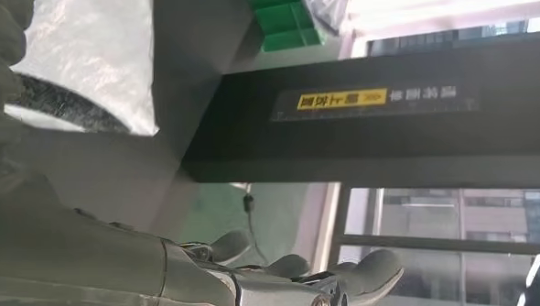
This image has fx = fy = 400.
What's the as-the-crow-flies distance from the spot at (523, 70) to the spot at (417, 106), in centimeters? I'd say 9.7 cm.
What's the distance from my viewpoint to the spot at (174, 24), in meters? It's 0.431 m away.
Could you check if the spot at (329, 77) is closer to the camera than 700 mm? yes
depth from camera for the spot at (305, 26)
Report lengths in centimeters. It's roughly 61.0 cm from the lens.
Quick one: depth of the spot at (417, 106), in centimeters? 35.9 cm from the camera.
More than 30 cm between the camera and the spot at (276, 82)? yes
